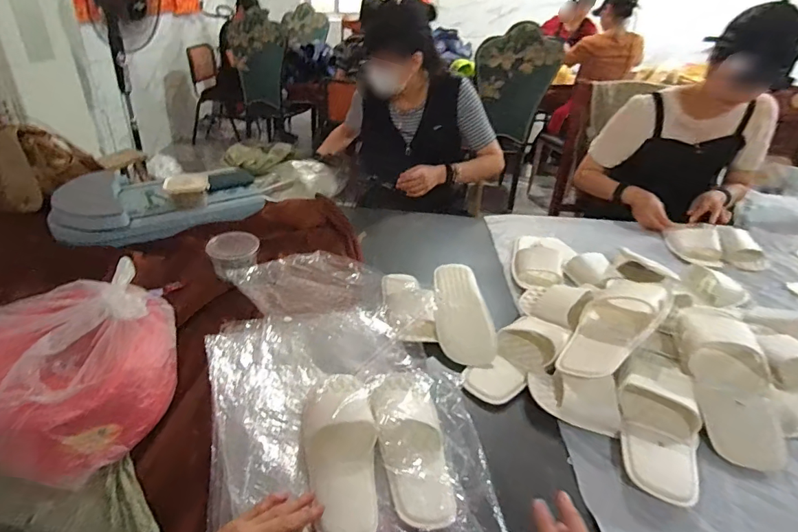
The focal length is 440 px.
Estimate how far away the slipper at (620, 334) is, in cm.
75.4
